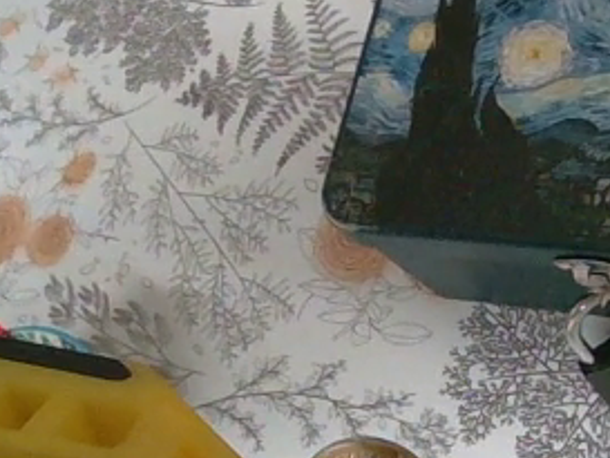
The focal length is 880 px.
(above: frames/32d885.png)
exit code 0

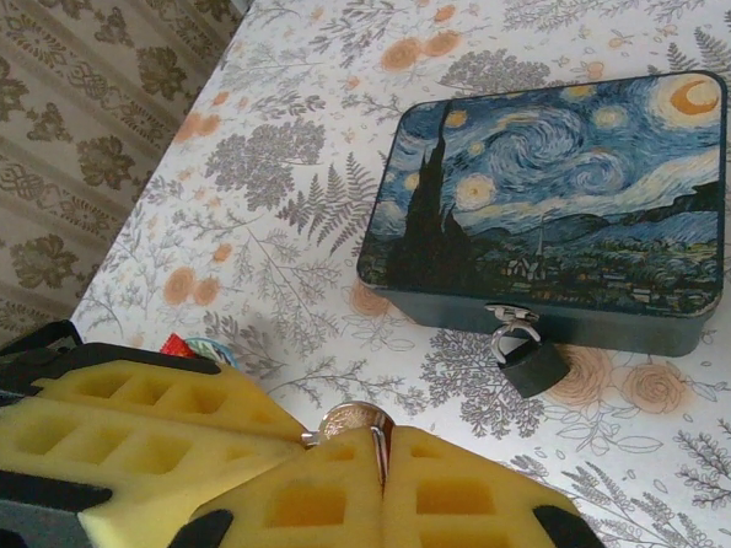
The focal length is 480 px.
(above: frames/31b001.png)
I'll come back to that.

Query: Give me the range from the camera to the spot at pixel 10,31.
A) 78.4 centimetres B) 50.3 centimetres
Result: B)
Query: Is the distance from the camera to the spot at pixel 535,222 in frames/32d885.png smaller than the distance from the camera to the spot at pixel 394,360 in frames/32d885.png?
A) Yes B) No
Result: A)
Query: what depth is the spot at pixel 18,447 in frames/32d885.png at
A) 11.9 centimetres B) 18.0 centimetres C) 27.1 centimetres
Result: A)
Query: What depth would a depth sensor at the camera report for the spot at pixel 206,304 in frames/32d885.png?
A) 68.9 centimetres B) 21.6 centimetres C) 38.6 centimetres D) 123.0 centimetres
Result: C)
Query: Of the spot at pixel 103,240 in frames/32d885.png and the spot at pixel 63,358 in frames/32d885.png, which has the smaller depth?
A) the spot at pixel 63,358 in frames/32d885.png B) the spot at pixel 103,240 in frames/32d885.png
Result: A)
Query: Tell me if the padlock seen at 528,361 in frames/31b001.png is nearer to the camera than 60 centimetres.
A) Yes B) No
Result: A)
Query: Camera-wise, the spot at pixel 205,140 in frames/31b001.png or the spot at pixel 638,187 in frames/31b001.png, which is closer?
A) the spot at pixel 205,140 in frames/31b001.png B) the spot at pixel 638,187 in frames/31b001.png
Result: B)
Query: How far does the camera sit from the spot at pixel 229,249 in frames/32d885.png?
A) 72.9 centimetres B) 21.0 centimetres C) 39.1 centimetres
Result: C)
